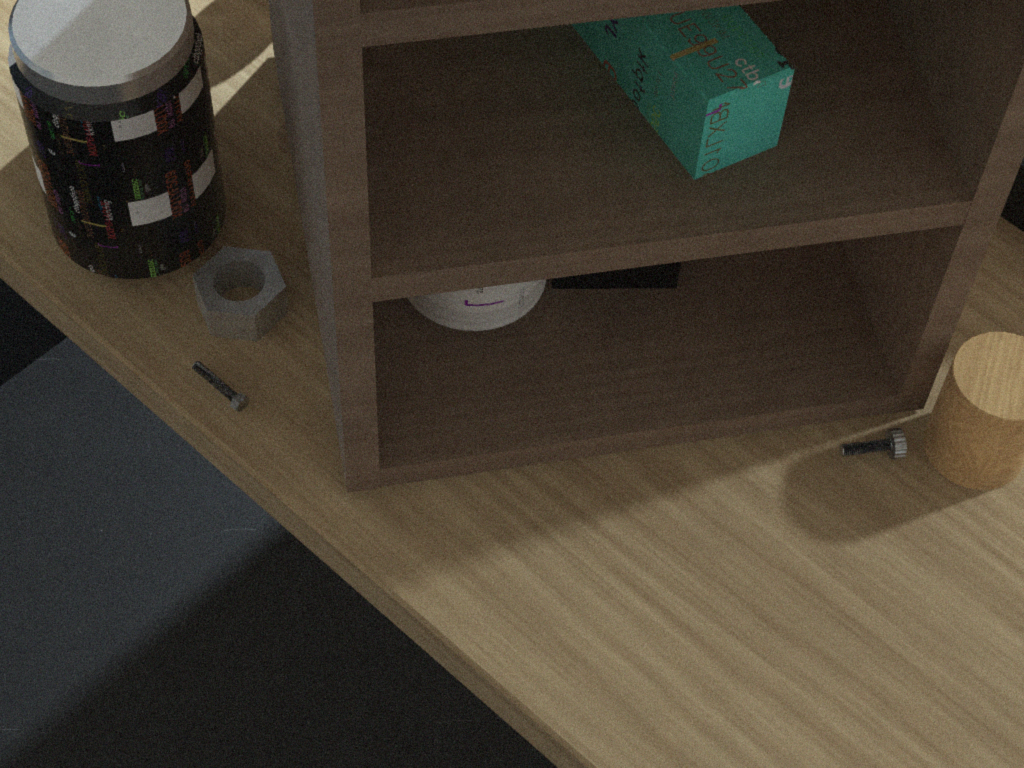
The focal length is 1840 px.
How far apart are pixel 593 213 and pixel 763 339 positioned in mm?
169

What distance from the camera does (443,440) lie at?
0.817 meters

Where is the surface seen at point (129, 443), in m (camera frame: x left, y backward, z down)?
(0.341, -1.641, 0.053)

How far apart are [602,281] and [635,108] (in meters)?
0.131

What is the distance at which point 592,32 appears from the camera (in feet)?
2.488

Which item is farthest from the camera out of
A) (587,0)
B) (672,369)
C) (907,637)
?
(672,369)

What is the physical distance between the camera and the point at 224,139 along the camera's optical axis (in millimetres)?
936

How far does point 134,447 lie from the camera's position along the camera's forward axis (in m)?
1.639

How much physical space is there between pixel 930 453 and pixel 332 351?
0.278 metres

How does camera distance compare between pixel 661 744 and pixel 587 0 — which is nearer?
pixel 587 0

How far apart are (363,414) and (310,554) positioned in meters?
0.834

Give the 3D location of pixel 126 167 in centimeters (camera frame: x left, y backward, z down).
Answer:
(17.0, -81.1, -9.6)

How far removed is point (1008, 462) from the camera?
815 millimetres

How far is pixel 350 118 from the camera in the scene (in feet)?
2.035

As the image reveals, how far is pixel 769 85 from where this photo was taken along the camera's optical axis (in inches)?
27.70

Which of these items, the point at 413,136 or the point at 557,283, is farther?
the point at 557,283

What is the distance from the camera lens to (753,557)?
2.652ft
